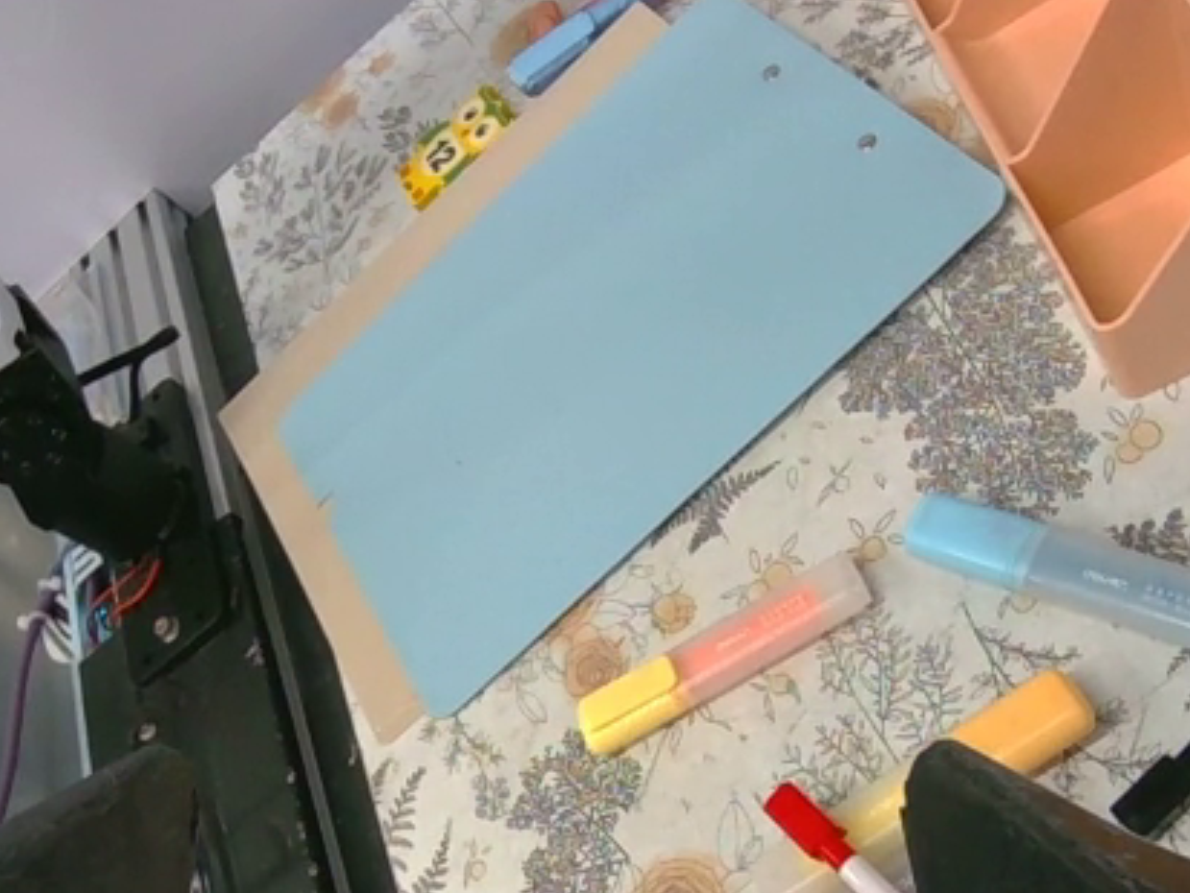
Which is nearer in depth, the thin teal plastic folder or the rack at pixel column 1133, row 27?
(a) the rack (b) the thin teal plastic folder
a
Estimate the actual length of the thin teal plastic folder.
(a) 54.5 cm (b) 30.9 cm
b
Using depth, how far is the rack at pixel column 1133, row 27 from the red-capped marker at pixel column 793, row 810?
(a) 46.4 cm (b) 26.8 cm
b
How far away from the viewer does the red-capped marker at pixel column 793, row 810 sit?
(a) 85.4 cm (b) 39.4 cm (c) 402.5 cm (d) 185.4 cm
b
